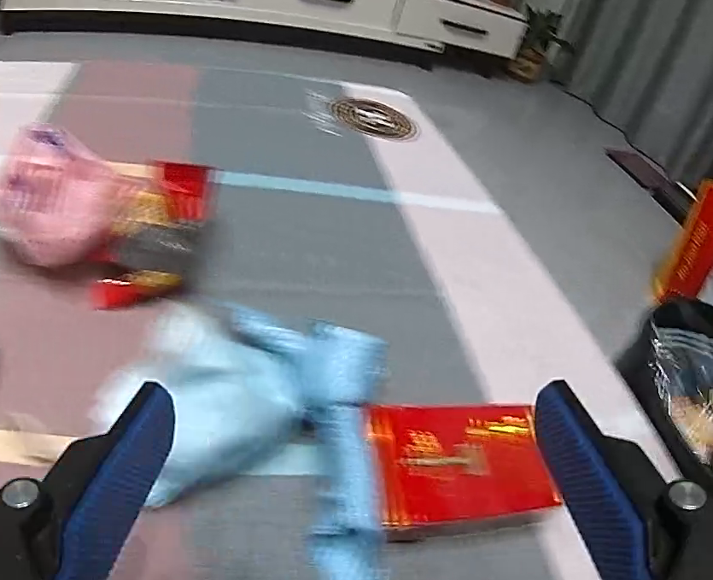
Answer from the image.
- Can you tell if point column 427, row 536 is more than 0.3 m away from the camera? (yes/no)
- No
